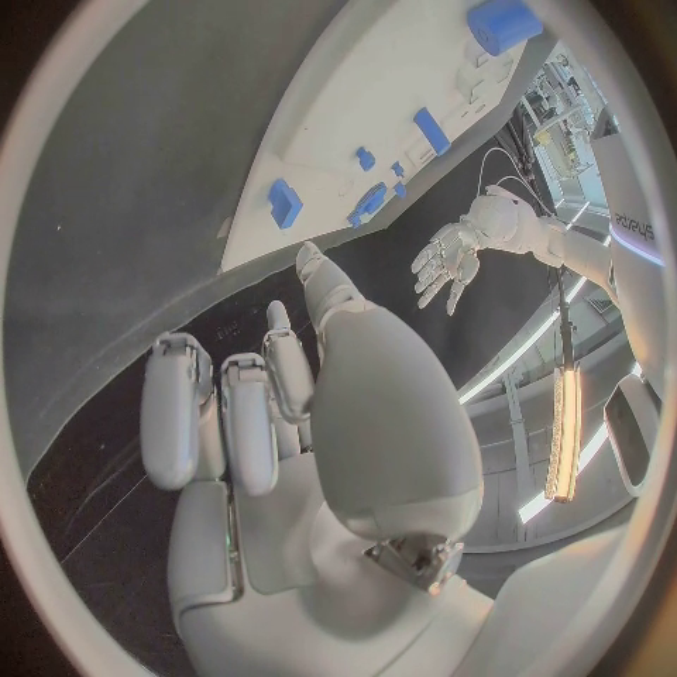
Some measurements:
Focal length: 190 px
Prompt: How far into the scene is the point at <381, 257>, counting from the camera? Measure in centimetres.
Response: About 97.9 centimetres from the camera.

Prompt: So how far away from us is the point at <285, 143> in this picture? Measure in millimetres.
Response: Looks like 81 millimetres.

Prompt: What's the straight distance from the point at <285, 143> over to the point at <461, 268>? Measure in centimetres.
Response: Estimated: 37.8 centimetres.

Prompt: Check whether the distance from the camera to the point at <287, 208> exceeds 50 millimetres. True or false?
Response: true

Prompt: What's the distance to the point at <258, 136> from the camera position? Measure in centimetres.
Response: It's roughly 7.9 centimetres from the lens.

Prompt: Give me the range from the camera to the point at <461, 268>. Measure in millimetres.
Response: Maybe 324 millimetres.

